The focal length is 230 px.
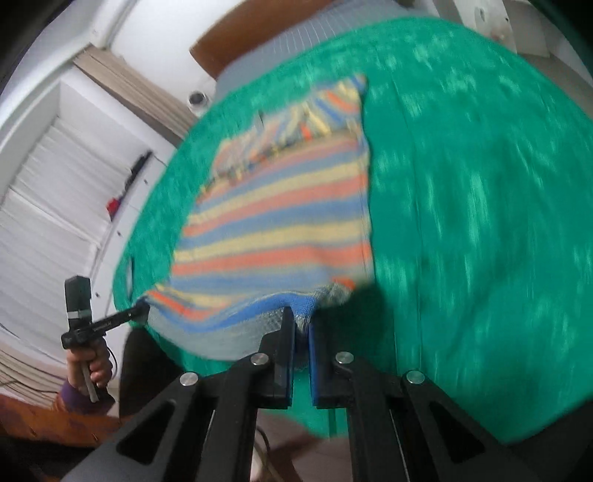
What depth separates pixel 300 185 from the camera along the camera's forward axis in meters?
0.276

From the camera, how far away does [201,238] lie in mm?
367

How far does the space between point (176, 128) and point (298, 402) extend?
8.726ft

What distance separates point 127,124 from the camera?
1.595m

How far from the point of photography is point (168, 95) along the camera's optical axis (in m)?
1.716

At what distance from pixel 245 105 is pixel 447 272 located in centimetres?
81.5

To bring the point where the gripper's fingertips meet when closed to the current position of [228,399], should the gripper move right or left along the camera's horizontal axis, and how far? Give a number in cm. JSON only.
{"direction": "left", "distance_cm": 2.3}

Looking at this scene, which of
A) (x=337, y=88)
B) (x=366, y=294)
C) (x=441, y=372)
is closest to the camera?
(x=441, y=372)

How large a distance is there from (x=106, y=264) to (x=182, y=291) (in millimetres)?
1957

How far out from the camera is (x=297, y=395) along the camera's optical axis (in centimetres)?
18.2

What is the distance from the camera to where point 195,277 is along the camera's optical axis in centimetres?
32.7

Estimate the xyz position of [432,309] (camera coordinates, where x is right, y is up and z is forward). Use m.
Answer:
(0.097, -0.040, 0.144)

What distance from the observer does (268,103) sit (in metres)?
0.539

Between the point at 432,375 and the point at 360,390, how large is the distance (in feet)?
0.365

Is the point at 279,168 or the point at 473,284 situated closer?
the point at 473,284

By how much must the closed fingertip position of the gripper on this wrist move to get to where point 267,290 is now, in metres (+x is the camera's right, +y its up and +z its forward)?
(-0.035, -0.001, 0.107)

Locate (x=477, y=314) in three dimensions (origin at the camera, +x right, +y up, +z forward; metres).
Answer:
(0.127, -0.042, 0.122)

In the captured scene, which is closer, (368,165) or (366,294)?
(366,294)

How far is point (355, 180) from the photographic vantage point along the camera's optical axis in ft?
0.751

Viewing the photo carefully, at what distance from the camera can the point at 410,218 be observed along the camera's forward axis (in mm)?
180

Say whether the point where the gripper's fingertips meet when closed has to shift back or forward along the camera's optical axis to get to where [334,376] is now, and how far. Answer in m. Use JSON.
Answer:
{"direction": "back", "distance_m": 0.057}

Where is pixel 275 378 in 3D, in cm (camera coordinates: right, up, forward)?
(-0.8, -4.3, 7.1)

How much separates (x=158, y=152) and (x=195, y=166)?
197.8 cm

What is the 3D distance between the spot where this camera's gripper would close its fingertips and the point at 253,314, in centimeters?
4.1

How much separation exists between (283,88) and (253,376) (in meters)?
0.716

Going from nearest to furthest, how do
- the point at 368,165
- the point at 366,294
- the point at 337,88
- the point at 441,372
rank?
1. the point at 441,372
2. the point at 366,294
3. the point at 368,165
4. the point at 337,88

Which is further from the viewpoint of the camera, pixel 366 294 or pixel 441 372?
pixel 366 294
